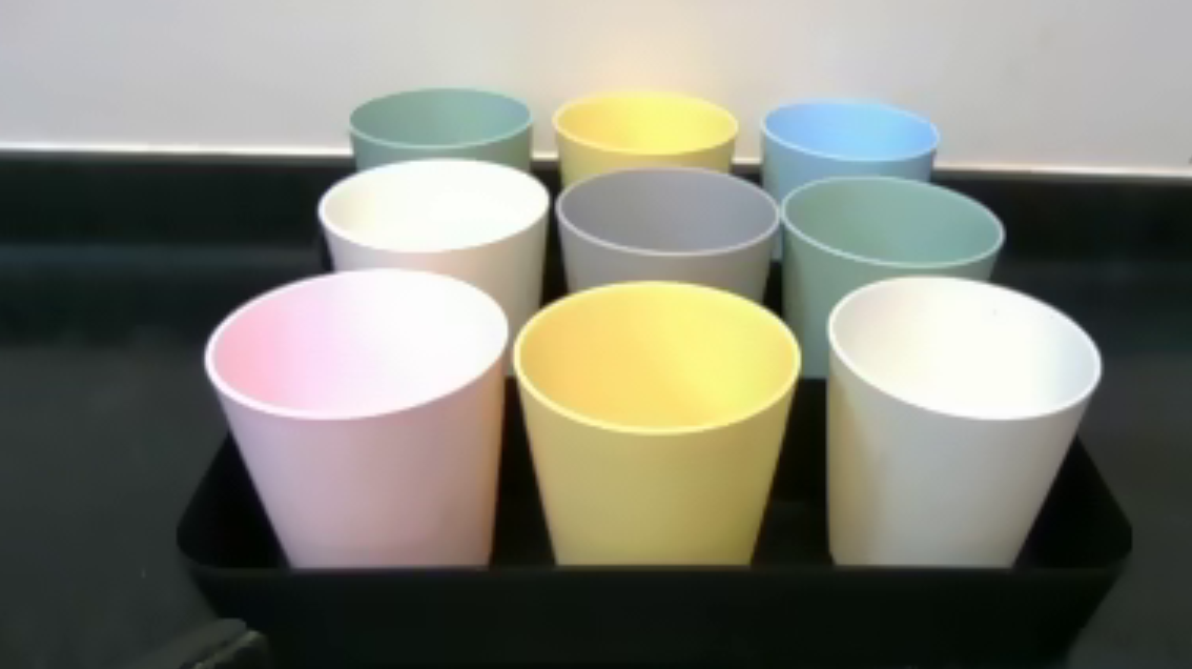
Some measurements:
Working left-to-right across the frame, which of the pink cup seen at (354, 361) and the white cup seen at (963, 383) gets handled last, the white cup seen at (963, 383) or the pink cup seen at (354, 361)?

the white cup

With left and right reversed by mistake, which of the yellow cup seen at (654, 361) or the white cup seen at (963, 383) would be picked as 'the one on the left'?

the white cup

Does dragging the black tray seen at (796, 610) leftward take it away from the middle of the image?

no

